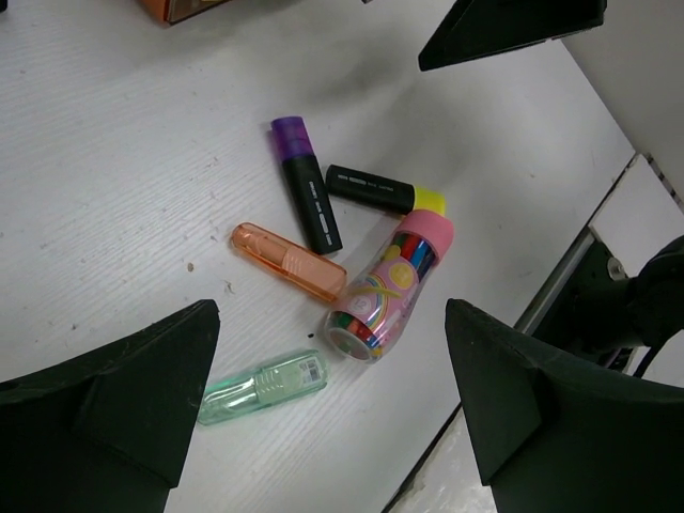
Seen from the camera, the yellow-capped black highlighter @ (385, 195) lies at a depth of 33.3 centimetres.
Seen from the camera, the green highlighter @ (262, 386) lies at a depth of 25.5 centimetres.
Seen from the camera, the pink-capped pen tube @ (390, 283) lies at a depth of 28.0 centimetres.
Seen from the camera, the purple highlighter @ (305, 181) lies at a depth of 30.2 centimetres.
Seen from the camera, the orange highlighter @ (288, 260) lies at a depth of 28.3 centimetres.
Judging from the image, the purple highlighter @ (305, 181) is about 10.6 centimetres long.
